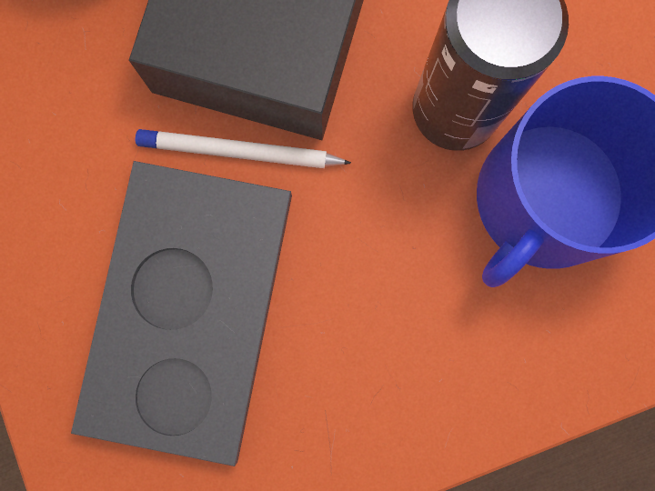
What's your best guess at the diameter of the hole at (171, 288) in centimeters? 4.6
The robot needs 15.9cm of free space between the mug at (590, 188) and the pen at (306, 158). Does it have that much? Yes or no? no
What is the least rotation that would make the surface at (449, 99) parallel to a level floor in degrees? 90
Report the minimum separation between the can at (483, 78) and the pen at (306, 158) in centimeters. 4.5
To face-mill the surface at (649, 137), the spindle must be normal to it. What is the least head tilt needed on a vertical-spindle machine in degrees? 90
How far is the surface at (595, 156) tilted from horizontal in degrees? 0
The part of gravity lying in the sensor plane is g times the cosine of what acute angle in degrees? 83
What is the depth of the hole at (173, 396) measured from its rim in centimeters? 0.4
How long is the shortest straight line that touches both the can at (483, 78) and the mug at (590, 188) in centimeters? 0.6
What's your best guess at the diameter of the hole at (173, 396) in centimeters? 4.2
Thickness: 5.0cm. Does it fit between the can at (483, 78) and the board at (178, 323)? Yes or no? yes
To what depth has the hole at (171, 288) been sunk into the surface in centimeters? 0.7
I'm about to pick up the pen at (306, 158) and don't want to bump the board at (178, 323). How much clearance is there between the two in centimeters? 1.1
